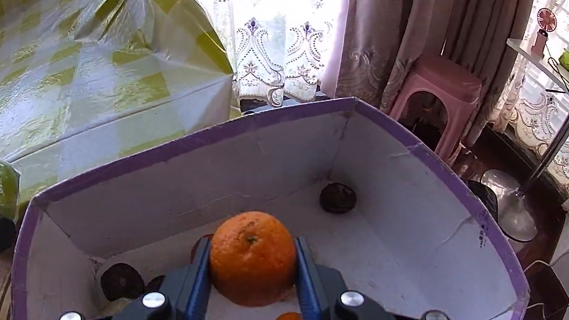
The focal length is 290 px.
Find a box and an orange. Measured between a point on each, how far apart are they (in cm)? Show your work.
Box: pixel (418, 244), depth ≈ 23.5 cm
Orange: pixel (254, 252), depth ≈ 9.7 cm
Difference across the image ≈ 16.1 cm
Depth difference = 23.5 − 9.7 = 13.8 cm
Distance = √(difference across the image² + depth difference²) = √(16.1² + 13.8²) = 21.2 cm
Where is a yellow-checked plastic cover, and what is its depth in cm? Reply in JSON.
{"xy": [94, 60], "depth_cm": 32.3}
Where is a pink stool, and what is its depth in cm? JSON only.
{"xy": [436, 75], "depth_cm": 81.6}
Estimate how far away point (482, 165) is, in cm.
117.0
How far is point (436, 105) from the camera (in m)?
1.230
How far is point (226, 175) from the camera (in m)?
0.255
